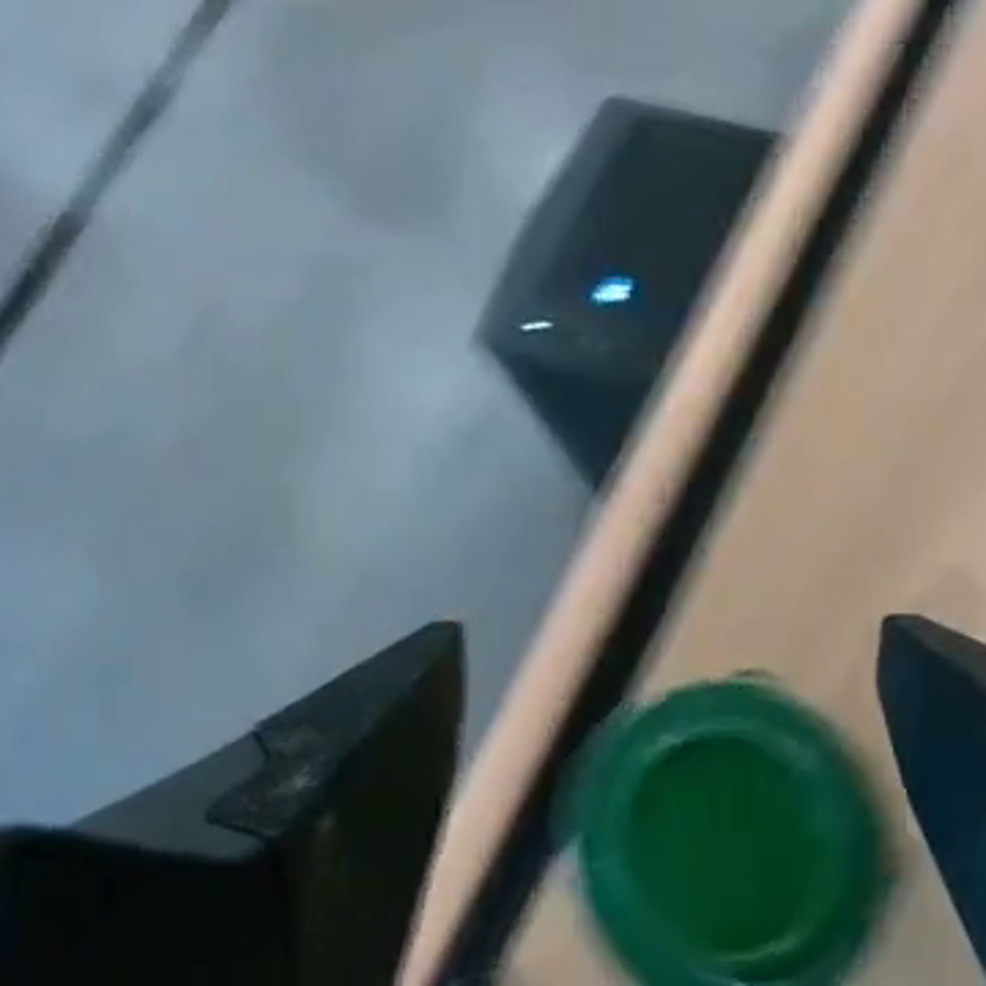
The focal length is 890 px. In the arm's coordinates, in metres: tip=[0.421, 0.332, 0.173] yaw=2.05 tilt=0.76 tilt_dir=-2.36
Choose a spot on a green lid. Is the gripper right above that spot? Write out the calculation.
Green lid: pixel (729, 825)
Going straight down, the gripper lands at: (694, 683)
Error right in the image ≈ 0.005 m
Error up in the image ≈ -0.019 m
Image right, in the arm's axes = (cos(yaw), sin(yaw)) = (cos(2.05), sin(2.05)) = (-0.461, 0.887)
Image up, in the arm's axes = (-sin(yaw), cos(yaw)) = (-0.887, -0.461)
Move = error right · image right + error up · image up = 0.005 · (-0.461, 0.887) + (-0.019) · (-0.887, -0.461) = (0.015, 0.013) m
Target = tip + move = (0.421, 0.332) + (0.015, 0.013) = (0.436, 0.345) m
Distance to move = √(0.015² + 0.013²) = 0.01985 m
Lined up (within 0.02 m)? 0.01985 < 0.02, so yes
